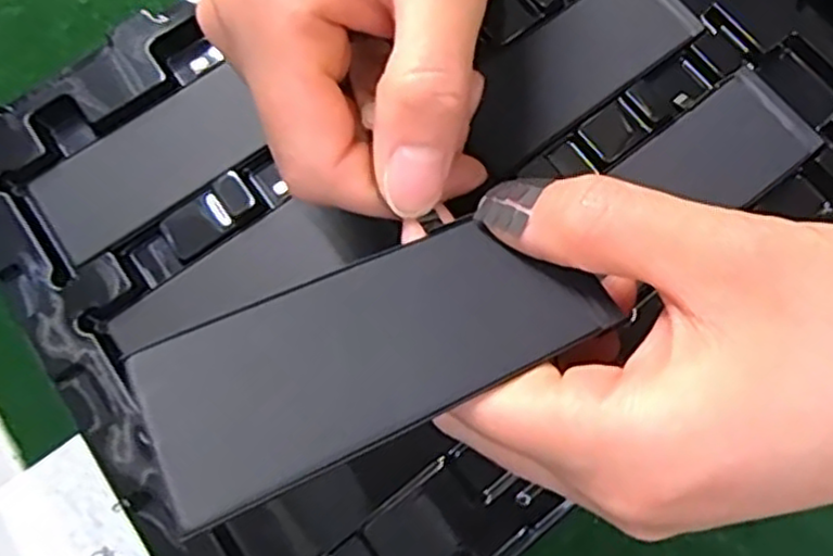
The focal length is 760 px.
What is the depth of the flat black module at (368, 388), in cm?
15.4
